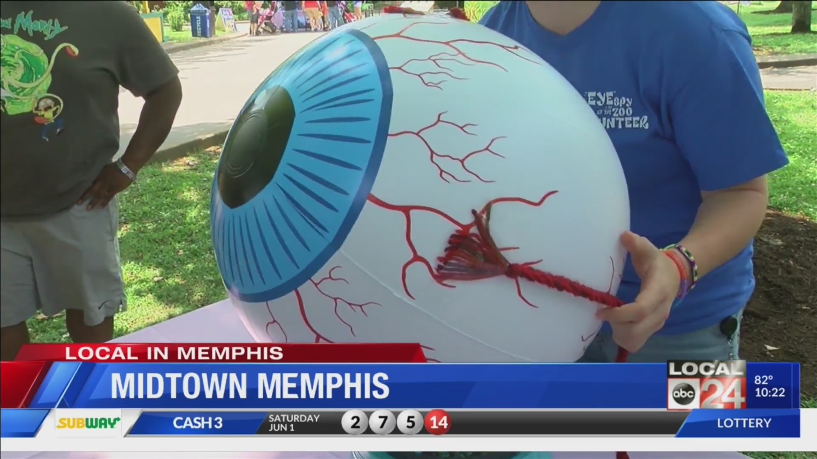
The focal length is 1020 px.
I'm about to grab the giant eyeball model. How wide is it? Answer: 0.50 m
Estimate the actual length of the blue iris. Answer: 0.36 m
